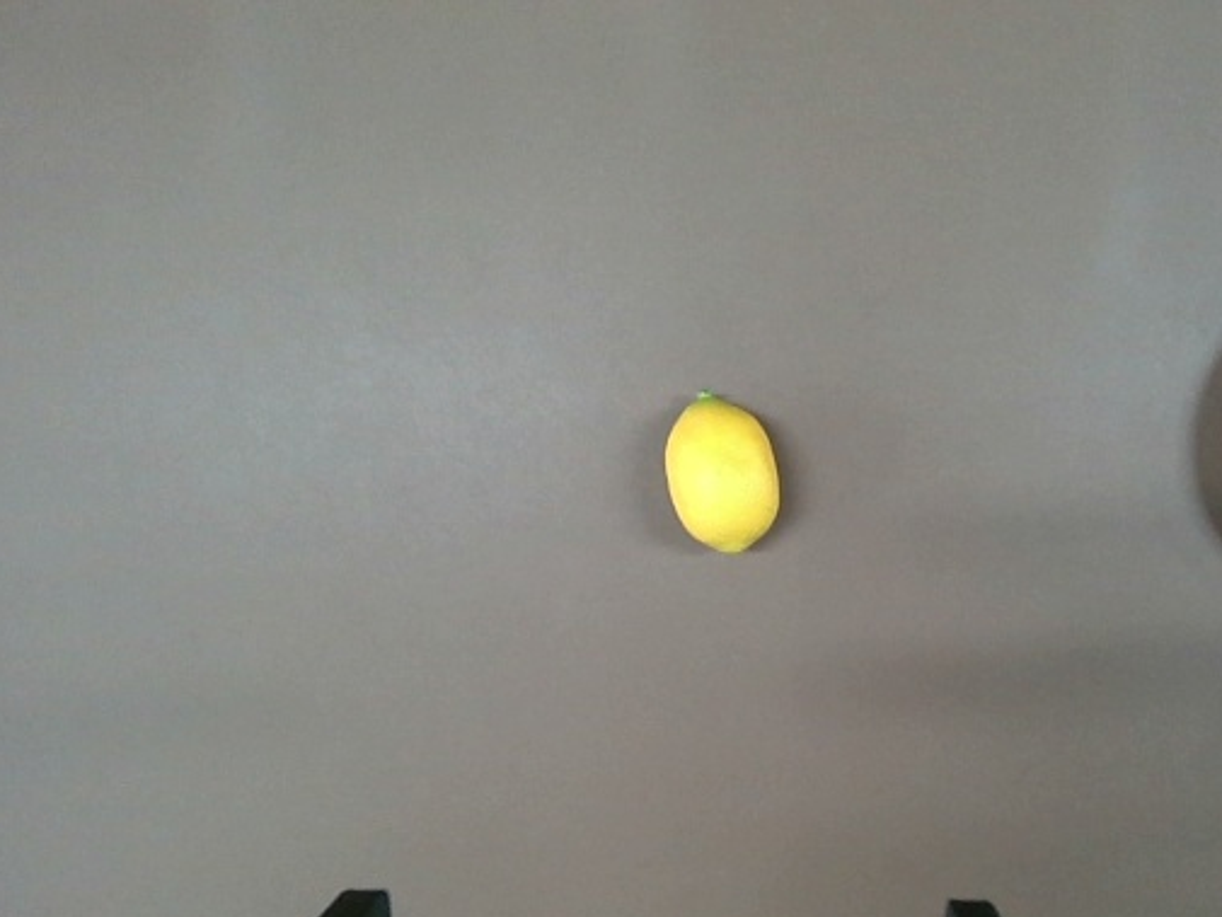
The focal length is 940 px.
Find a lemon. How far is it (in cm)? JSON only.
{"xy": [724, 477], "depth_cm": 51.7}
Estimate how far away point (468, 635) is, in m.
0.59
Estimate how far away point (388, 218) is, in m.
0.55
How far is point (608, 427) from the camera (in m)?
0.57
